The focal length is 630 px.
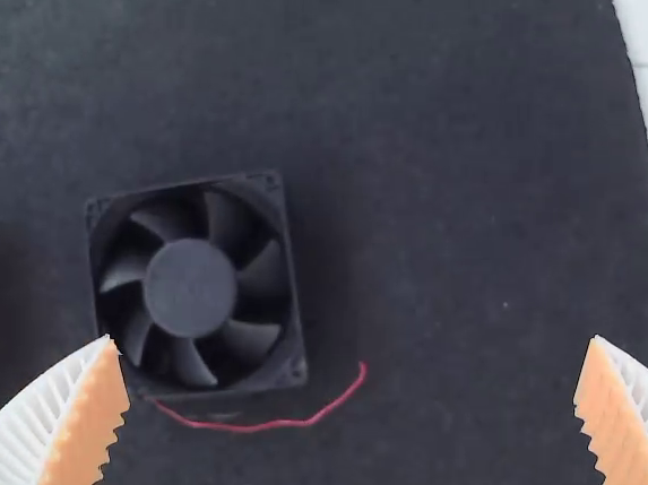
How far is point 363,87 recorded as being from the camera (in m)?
0.301

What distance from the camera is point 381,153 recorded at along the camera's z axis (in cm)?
29.7

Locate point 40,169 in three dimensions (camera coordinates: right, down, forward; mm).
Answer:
(-151, -40, 297)

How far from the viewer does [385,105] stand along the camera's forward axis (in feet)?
0.985

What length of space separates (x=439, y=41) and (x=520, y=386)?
18.0 cm

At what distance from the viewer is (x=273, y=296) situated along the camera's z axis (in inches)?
10.48

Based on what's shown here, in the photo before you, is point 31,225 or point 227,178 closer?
point 227,178

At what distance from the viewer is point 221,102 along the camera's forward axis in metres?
0.301

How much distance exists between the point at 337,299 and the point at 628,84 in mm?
202

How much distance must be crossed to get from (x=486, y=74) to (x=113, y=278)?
0.209 meters

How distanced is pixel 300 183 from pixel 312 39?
0.254 ft

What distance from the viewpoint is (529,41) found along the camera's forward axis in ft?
1.002

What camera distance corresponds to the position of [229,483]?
28.0cm

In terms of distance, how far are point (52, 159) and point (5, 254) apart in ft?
0.187

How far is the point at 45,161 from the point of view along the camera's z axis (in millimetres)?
297

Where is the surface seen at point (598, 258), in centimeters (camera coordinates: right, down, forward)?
(14.0, 0.7, 29.2)

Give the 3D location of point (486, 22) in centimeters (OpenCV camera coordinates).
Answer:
(8.6, -12.0, 30.7)

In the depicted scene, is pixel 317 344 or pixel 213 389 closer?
pixel 213 389

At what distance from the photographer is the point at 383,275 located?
291 mm

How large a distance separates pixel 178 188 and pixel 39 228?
91 millimetres

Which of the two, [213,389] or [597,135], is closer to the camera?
[213,389]
